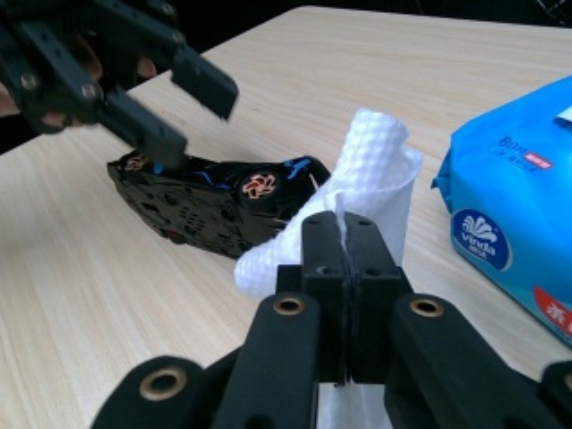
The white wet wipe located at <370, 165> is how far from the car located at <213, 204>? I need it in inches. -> The distance is about 4.2 inches.
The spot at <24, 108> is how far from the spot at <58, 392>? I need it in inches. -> The distance is about 5.7 inches.
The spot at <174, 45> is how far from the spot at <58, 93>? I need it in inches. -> The distance is about 2.7 inches.
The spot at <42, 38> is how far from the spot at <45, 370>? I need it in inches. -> The distance is about 6.8 inches.
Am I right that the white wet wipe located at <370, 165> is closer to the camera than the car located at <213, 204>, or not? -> Yep.
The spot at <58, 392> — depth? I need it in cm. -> Roughly 20.7 centimeters.
